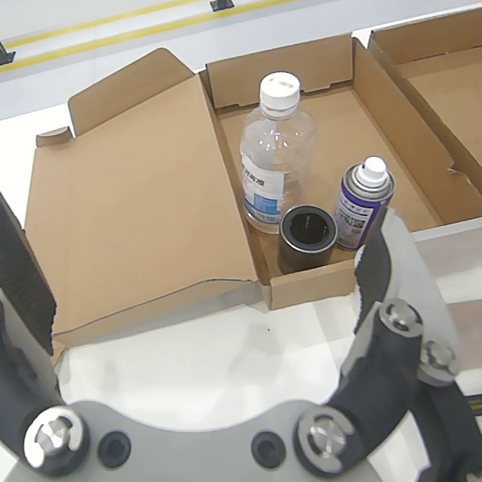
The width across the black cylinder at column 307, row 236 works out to 1.9 inches.
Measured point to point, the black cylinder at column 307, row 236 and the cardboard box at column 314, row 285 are 1.8 inches apart.
